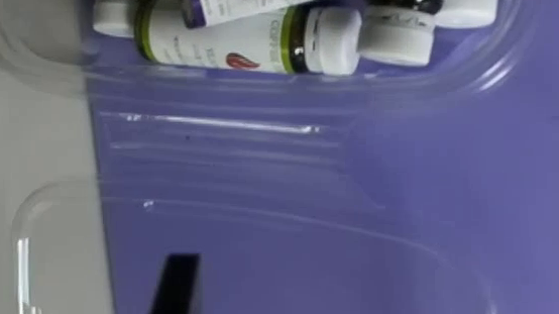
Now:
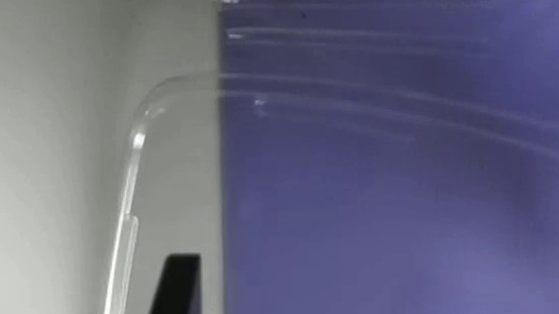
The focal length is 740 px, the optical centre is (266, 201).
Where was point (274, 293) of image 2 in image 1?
out of view
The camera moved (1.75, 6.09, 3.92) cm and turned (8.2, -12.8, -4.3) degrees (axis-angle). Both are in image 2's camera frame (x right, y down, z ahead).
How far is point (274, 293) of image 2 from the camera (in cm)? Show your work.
Same point in image 1: out of view, so can't triangulate
Estimated depth ≈ 24.2 cm
